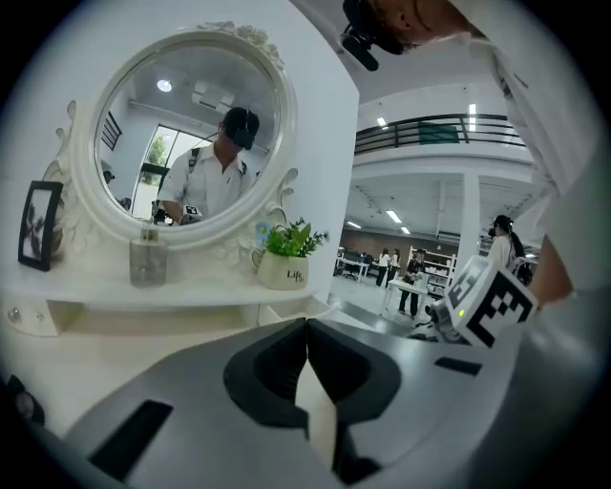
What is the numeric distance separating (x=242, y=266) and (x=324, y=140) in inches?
22.34

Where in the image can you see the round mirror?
(182, 135)

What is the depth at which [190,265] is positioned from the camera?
0.875ft

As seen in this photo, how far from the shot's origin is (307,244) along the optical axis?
370 millimetres

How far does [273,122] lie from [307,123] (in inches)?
5.89

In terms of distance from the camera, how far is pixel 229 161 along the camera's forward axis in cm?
32.0

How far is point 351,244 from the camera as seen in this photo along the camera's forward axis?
224.18 inches

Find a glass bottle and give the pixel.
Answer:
(149, 260)

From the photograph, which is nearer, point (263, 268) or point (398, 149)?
point (263, 268)

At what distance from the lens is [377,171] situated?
2.593 meters

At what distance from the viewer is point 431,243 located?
4631 millimetres

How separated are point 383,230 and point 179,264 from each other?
20.478ft

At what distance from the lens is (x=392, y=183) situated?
9.305 ft

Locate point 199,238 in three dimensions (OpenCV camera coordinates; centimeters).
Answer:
(-22.3, -1.7, 26.2)

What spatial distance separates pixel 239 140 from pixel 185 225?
261 millimetres

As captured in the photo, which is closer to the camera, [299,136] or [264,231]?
[264,231]

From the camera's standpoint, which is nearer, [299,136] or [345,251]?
[299,136]

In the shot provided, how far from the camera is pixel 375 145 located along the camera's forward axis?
2.753m

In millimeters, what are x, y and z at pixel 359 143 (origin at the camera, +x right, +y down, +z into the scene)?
(1337, -2580, 3054)
